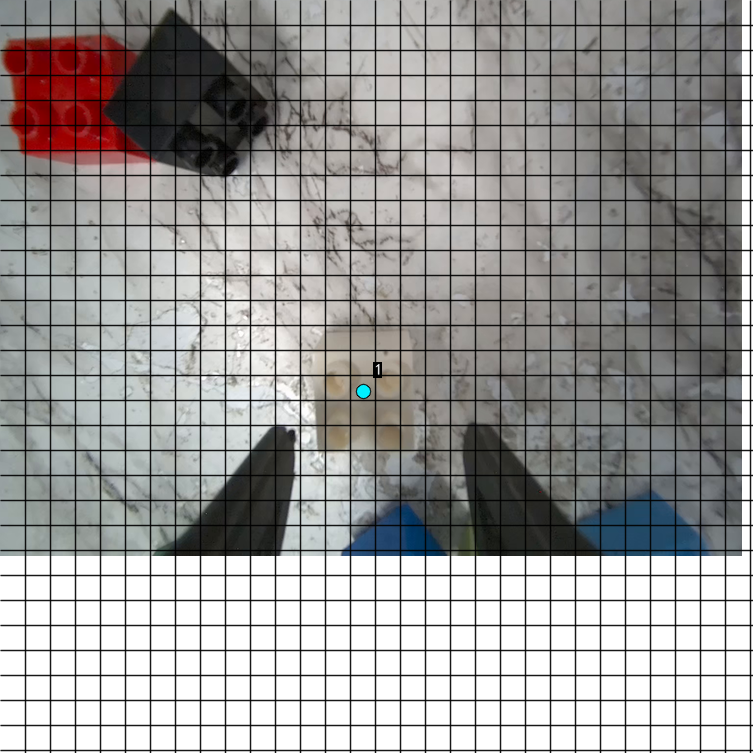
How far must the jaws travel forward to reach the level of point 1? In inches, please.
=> 0.9 inches.
